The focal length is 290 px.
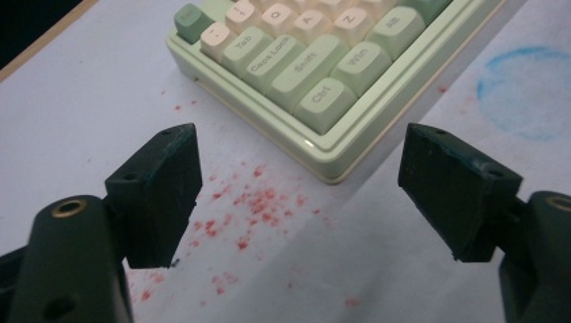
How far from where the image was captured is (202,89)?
0.859ft

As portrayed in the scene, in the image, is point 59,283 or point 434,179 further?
point 434,179

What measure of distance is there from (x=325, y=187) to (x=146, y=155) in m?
0.13

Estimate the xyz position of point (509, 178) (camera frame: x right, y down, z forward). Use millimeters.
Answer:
(57, 4, 74)

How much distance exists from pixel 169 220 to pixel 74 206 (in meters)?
0.02

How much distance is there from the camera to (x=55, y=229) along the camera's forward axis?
64 millimetres

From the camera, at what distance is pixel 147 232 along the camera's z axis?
76 mm

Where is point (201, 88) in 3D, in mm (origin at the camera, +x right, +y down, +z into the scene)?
(-76, -66, 263)

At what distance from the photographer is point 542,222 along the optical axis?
2.59 inches

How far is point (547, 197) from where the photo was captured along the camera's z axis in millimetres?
74

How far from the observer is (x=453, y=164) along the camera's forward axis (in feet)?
0.28

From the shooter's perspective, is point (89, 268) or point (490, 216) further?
point (490, 216)

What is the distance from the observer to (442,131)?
0.335ft

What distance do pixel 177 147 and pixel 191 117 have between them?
0.536 feet

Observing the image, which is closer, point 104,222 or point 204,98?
point 104,222

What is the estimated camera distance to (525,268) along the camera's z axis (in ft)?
0.23

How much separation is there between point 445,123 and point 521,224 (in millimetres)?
143

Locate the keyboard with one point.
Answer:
[317, 74]
